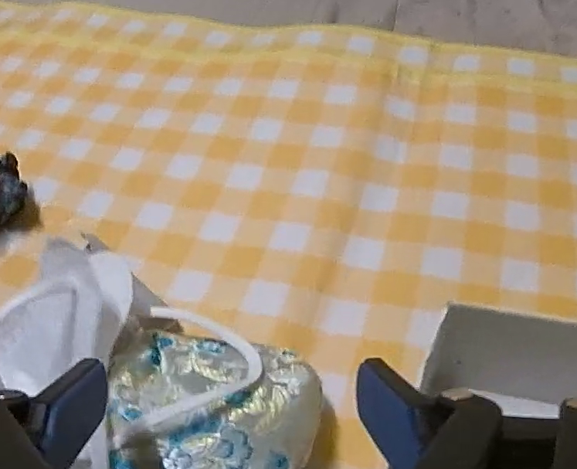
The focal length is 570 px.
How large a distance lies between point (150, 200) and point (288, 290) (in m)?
0.102

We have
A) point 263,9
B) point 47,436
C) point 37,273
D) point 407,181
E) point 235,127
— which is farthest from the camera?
point 263,9

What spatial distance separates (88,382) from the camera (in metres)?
0.112

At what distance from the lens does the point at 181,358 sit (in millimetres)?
196

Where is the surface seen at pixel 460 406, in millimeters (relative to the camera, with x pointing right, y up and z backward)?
(29, -29, -91)

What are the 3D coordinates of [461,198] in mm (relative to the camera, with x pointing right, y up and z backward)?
(92, 19, -295)

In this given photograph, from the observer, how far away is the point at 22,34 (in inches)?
17.78

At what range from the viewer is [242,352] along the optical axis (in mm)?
203

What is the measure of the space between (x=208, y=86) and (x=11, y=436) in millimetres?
337

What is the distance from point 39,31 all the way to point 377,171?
1.100ft

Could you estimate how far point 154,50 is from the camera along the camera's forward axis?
0.425 m

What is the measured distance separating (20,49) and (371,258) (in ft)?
1.162

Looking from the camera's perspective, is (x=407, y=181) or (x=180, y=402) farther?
(x=407, y=181)

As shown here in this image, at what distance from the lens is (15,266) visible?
28.5 centimetres

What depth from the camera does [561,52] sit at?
1.249ft

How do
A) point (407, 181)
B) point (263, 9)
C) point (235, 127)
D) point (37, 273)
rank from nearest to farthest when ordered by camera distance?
point (37, 273)
point (407, 181)
point (235, 127)
point (263, 9)

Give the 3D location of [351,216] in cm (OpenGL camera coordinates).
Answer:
(3.3, 0.9, -29.4)

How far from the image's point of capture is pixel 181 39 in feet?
1.426

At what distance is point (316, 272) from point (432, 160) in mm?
101

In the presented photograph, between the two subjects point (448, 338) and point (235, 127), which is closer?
point (448, 338)

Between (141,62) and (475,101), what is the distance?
0.243 m

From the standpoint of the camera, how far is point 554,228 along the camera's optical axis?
27.4cm

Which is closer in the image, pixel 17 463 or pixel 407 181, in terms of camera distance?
pixel 17 463
